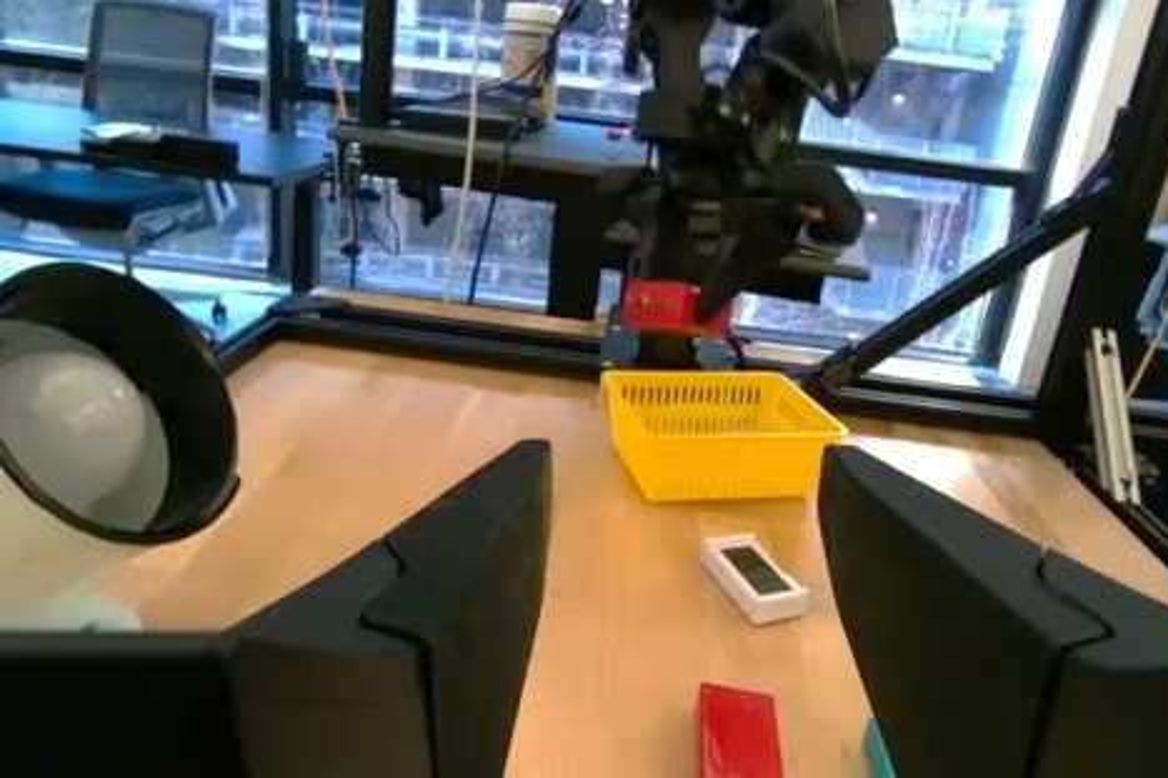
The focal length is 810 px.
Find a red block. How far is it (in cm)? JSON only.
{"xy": [736, 711], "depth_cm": 35.6}
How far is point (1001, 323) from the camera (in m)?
3.36
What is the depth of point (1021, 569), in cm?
7.0
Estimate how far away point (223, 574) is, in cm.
42.6
